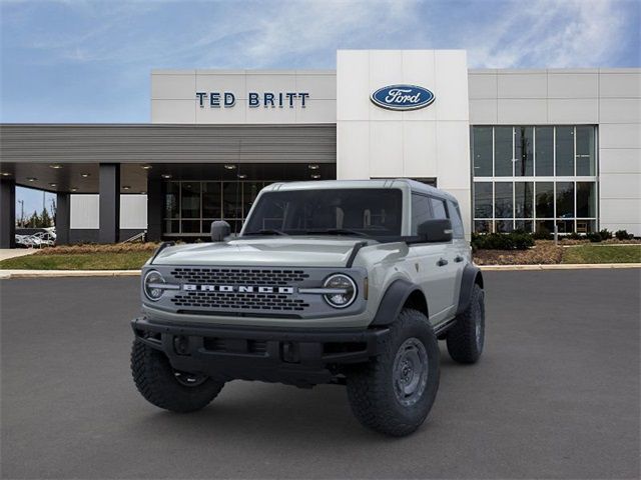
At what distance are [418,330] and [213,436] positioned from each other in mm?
1736

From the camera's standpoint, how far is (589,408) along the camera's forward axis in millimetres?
4906

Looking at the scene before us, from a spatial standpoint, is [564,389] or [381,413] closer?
[381,413]

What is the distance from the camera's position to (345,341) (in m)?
3.73

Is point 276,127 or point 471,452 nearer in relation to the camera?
point 471,452

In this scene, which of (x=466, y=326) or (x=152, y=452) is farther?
(x=466, y=326)

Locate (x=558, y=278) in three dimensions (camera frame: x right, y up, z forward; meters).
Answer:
(7.30, -1.18, 17.45)

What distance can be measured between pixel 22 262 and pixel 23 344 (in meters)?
16.2

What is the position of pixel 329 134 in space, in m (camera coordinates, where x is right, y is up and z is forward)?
(0.38, 4.73, 25.44)

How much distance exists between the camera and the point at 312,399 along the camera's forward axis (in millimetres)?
5270

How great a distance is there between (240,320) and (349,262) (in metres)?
0.85

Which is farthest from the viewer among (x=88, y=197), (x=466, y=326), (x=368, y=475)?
(x=88, y=197)

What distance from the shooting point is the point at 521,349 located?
7426mm

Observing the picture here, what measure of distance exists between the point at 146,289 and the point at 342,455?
1.91 m

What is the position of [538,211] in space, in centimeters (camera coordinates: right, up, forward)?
(1241, 163, 3241)

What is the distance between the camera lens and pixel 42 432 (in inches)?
174

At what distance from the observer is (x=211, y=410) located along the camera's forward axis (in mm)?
4949

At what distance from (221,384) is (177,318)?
1.16 meters

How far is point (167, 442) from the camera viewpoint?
4.16 meters

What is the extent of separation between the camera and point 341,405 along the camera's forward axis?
16.6 ft

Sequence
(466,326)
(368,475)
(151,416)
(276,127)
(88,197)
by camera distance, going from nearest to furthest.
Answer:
(368,475) → (151,416) → (466,326) → (276,127) → (88,197)

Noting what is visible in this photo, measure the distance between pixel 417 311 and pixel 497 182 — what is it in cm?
3017

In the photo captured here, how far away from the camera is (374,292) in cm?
390
